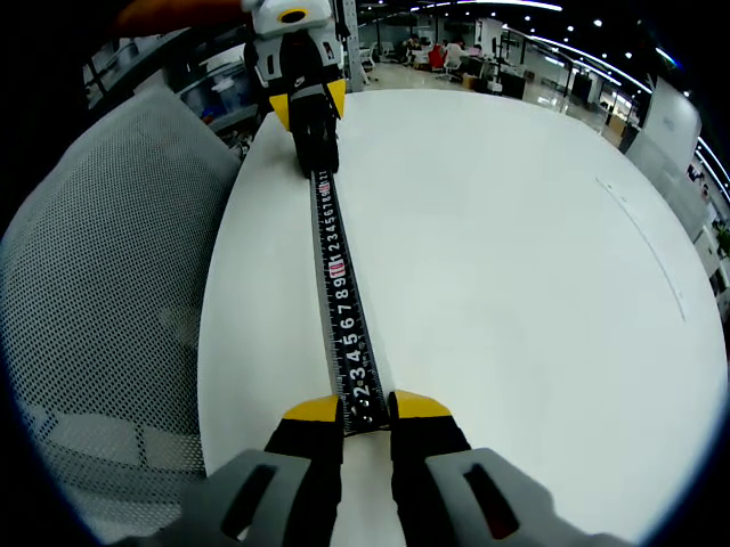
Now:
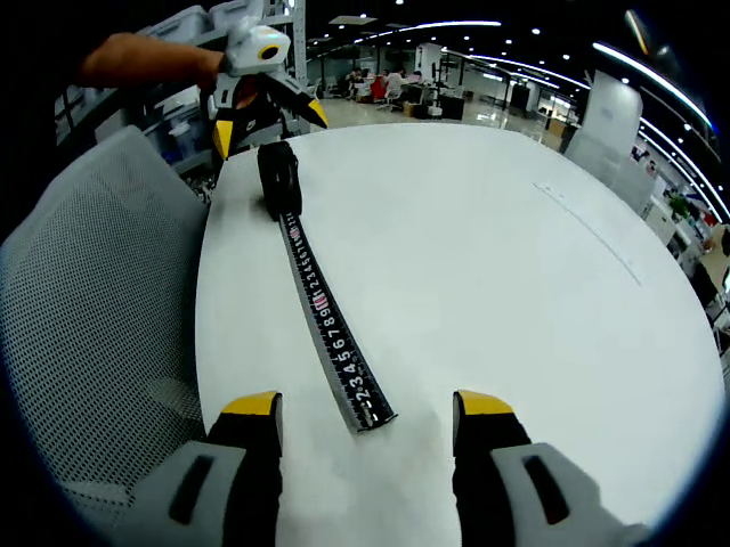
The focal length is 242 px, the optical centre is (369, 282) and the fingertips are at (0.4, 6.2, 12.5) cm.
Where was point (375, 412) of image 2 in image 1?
[371, 414]
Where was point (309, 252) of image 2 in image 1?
[336, 211]
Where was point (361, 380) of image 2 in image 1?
[363, 372]
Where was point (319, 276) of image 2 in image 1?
[342, 239]
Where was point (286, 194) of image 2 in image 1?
[322, 150]
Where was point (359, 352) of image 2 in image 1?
[368, 338]
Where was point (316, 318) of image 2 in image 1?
[328, 287]
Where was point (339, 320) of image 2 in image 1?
[353, 295]
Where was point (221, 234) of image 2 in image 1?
[251, 186]
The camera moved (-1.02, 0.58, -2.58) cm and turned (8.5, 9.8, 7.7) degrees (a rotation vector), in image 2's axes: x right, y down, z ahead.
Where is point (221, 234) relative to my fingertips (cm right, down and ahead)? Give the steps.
Same point in image 1: (251, 186)
Lens distortion: too large to triangulate
Estimated depth ≈ 26.5 cm
Right of the camera ≈ -18.9 cm
Down from the camera ≈ -6.2 cm
From the fingertips = (right, down, depth) − fingertips = (-18.9, -6.2, 26.5) − (0.4, 6.2, 12.5) = (-19.3, -12.4, 14.0) cm
Is that point where the fingertips would close? no
